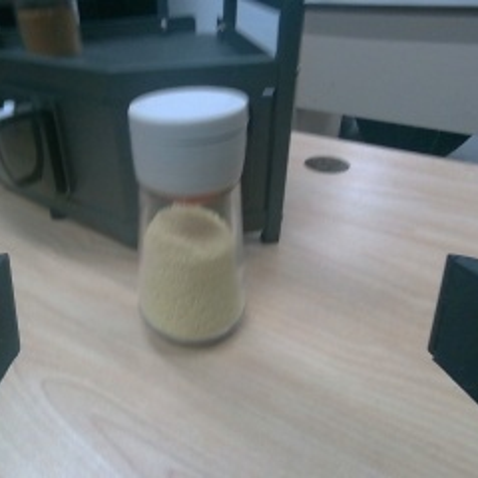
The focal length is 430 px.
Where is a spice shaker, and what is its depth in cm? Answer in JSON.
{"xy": [186, 120], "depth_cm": 19.9}
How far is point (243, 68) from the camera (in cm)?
29.2
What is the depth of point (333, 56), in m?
1.501
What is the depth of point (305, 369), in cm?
25.9
